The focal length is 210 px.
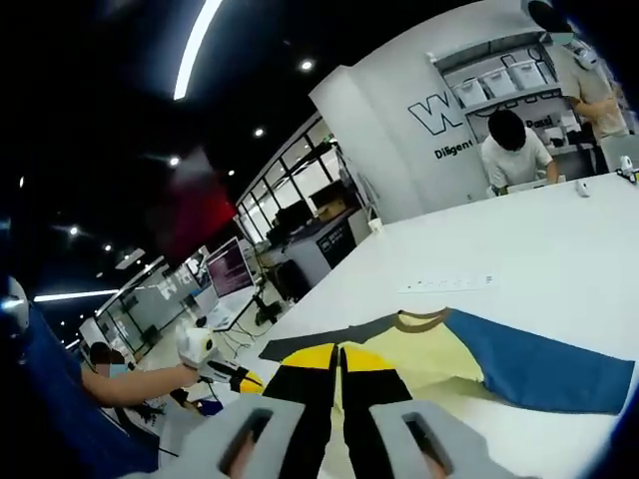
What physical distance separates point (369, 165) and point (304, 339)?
2.60 meters

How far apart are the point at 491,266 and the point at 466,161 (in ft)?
7.47

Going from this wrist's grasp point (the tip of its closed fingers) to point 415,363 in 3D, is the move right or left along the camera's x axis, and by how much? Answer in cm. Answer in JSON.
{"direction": "right", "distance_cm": 14.9}

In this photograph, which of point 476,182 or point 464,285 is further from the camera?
point 476,182

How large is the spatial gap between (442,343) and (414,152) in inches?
101.11

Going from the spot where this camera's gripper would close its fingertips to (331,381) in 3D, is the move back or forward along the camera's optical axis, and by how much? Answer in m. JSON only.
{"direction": "back", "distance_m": 0.054}

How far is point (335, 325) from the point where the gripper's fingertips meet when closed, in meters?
0.48

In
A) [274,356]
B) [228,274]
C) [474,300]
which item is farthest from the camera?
[228,274]

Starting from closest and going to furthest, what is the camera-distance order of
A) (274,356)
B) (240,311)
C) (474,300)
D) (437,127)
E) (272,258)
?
(474,300)
(274,356)
(240,311)
(437,127)
(272,258)

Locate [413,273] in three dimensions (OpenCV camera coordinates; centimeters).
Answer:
(26.1, 7.5, 61.1)

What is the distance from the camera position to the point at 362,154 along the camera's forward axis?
8.670ft

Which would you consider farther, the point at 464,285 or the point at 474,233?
the point at 474,233

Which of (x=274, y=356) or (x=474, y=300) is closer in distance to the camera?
(x=474, y=300)

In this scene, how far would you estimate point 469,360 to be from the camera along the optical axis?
25.6 cm

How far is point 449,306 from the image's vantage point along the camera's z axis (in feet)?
1.33

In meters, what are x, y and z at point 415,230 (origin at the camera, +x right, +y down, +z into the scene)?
(0.400, -0.091, 0.914)

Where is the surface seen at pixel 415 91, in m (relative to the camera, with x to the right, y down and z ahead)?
(1.052, -1.929, 1.857)

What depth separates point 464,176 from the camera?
207.0 cm

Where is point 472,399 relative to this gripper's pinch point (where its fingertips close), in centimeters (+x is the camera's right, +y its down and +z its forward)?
(19.6, 16.2, 6.3)

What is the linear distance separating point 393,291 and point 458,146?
2363mm

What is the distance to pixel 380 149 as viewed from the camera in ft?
8.13

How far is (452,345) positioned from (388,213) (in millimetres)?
2716

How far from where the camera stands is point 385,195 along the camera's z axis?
275.8 cm

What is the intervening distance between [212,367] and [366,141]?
2869mm

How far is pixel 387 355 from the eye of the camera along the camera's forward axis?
0.38m

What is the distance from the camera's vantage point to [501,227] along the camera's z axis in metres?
0.52

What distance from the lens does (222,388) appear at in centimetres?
50.7
